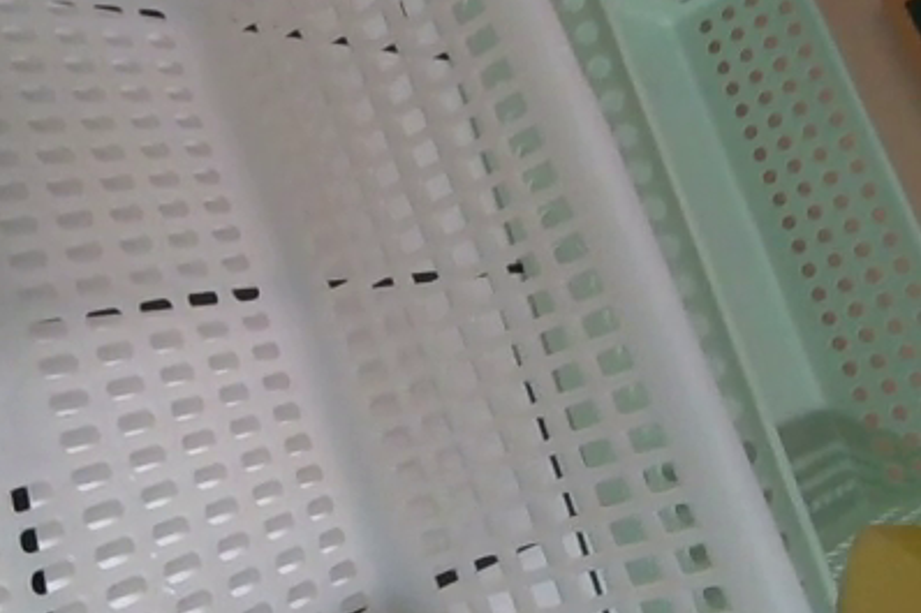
Q1. How far past the fingertips, in the pointing direction, is the white basket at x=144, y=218?
Options: 8.0 centimeters | 3.8 centimeters | 35.8 centimeters | 17.0 centimeters
A1. 17.0 centimeters

Q2. On which side, left or right, of the fingers is the white basket?
Options: right | left
A2. left

